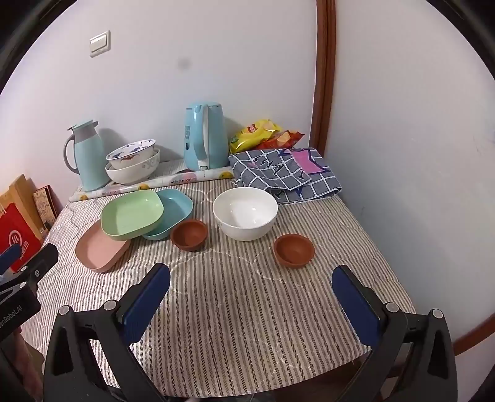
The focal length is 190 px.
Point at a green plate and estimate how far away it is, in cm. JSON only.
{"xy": [133, 214], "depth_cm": 36.8}
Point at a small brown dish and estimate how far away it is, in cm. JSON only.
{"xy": [294, 250], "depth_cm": 33.9}
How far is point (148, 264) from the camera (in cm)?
30.8
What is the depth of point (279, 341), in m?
0.22
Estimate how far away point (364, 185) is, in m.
0.52
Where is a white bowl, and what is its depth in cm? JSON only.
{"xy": [244, 212], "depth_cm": 39.7}
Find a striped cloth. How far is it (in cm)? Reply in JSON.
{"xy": [239, 322], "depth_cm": 24.2}
